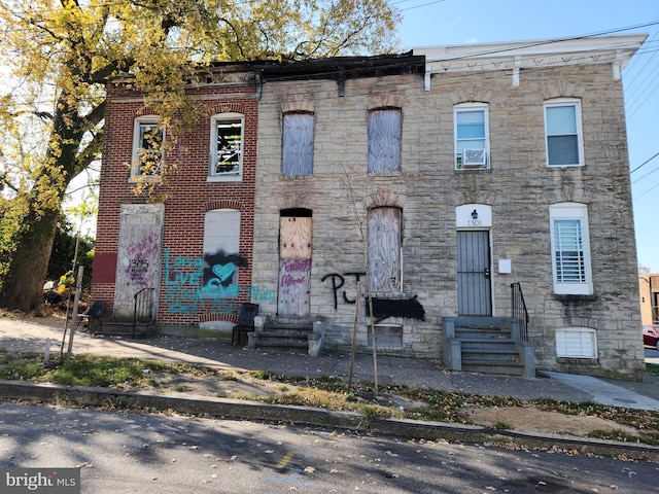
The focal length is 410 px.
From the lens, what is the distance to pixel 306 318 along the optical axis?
10797 mm

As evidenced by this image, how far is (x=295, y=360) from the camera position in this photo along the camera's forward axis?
900 cm

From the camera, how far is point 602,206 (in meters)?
10.3

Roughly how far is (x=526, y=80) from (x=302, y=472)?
11.0 m

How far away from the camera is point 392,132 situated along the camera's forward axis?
37.3 feet

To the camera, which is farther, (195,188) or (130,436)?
(195,188)

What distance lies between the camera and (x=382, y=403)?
618cm

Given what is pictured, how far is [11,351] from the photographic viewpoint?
838 centimetres

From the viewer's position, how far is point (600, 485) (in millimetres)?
4137

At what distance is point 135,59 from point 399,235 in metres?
8.72

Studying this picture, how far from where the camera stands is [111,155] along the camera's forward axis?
40.3 feet

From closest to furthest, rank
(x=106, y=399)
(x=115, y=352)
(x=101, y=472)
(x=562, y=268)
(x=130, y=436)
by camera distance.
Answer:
1. (x=101, y=472)
2. (x=130, y=436)
3. (x=106, y=399)
4. (x=115, y=352)
5. (x=562, y=268)

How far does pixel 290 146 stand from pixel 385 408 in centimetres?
804

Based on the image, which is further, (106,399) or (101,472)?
(106,399)

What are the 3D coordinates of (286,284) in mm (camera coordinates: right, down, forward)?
(-1170, 1029, 11305)

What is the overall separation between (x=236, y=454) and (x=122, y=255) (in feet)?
30.0

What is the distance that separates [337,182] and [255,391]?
6.40 metres

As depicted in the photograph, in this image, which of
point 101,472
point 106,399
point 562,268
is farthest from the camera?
point 562,268

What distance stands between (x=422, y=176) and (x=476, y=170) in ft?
4.56

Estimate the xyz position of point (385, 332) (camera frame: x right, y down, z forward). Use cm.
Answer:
(145, 223, 1070)

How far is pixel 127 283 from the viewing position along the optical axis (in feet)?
38.5

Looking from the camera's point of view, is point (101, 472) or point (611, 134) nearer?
point (101, 472)

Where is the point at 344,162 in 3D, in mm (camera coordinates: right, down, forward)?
(409, -2330, 11320)
